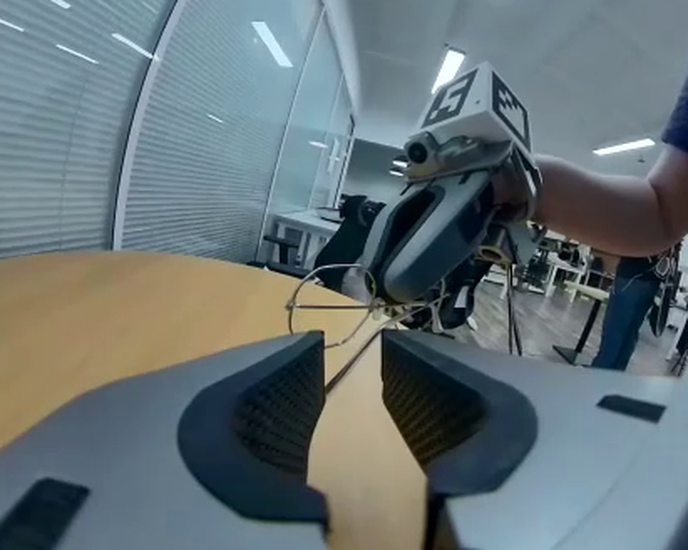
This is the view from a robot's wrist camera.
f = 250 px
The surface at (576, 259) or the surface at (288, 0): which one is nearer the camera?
The surface at (288, 0).
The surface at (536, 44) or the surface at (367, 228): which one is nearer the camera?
The surface at (367, 228).
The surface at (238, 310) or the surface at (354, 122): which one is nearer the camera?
The surface at (238, 310).
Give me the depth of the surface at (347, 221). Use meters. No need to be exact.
1.5 m.
